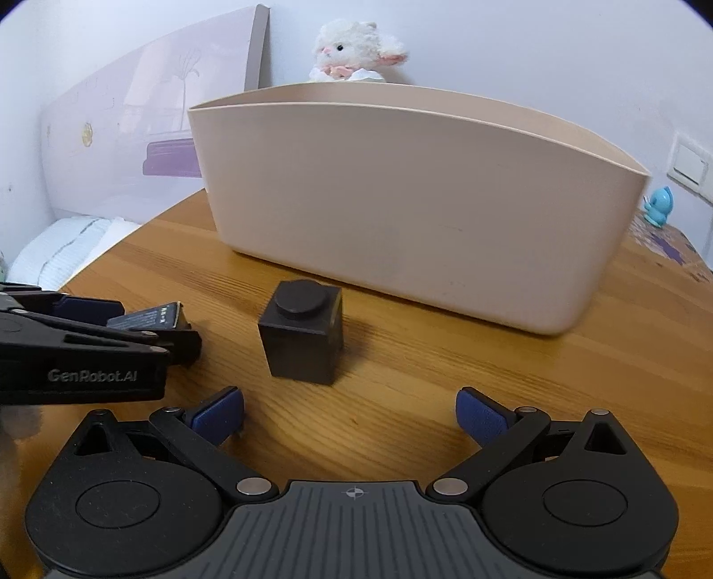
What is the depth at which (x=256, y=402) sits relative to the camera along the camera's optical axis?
0.16 meters

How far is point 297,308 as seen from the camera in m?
0.14

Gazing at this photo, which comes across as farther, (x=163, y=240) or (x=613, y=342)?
(x=163, y=240)

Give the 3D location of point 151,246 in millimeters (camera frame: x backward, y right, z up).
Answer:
(-275, -198, 65)

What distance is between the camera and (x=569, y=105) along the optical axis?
388 millimetres

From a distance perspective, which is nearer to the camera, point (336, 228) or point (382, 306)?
point (336, 228)

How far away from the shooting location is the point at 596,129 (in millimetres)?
388

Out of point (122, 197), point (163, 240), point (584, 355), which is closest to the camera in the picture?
point (584, 355)

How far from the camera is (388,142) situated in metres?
0.13

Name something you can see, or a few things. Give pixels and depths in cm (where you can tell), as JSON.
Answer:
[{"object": "blue toy bird", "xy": [660, 205]}, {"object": "large beige tub", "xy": [401, 205], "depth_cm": 15.7}]

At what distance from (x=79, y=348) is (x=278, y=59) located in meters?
0.70

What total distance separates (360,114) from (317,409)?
0.14m

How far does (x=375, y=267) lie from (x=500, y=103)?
224 mm

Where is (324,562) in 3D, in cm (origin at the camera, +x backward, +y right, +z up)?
(-3.9, -0.5, -3.7)

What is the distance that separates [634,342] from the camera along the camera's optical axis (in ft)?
0.62

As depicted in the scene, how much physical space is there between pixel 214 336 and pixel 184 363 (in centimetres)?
2.6

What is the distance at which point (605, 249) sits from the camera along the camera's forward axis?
5.23 inches

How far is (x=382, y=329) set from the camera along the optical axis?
7.81 inches
